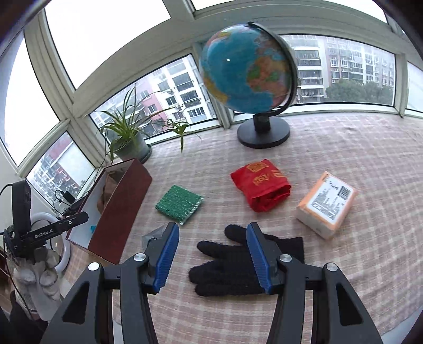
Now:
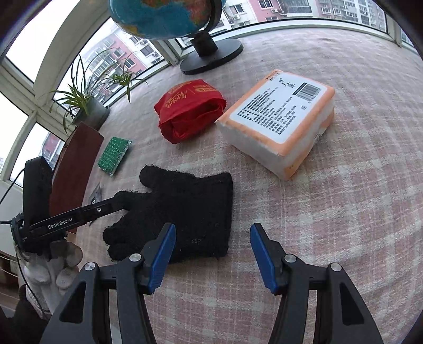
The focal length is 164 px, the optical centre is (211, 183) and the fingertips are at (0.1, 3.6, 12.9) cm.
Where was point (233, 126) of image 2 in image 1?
[309, 212]
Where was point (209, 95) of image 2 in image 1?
[283, 181]
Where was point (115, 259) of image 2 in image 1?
[204, 295]
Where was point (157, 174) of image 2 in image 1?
[245, 233]
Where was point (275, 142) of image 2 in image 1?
[331, 224]
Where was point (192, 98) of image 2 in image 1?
[273, 182]
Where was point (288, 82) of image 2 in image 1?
[334, 185]
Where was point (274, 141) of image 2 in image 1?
[330, 223]
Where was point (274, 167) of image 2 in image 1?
[325, 235]
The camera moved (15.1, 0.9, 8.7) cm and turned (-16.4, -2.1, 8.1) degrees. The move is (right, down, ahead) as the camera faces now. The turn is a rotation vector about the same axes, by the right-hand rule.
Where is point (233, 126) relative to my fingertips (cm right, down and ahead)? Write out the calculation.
Match in image 1: (309, 212)
Lens distortion: too large to triangulate
Estimated depth ≈ 14.2 cm
Right of the camera ≈ 2.0 cm
Down from the camera ≈ -5.2 cm
Offset = (right, down, depth) - fingertips = (2.0, -5.2, 14.2) - (0.1, 3.6, 12.9) = (1.9, -8.8, 1.3) cm
Between the fingers? no
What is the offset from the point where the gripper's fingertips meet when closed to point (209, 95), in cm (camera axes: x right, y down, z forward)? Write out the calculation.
Match in image 1: (283, 181)
Lens distortion: too large to triangulate
Estimated depth ≈ 20.4 cm
Right of the camera ≈ -0.3 cm
Down from the camera ≈ -12.2 cm
Offset = (right, down, depth) - fingertips = (-0.3, -12.2, 20.4) - (0.1, 3.6, 12.9) = (-0.4, -15.8, 7.5) cm
Between the fingers? no
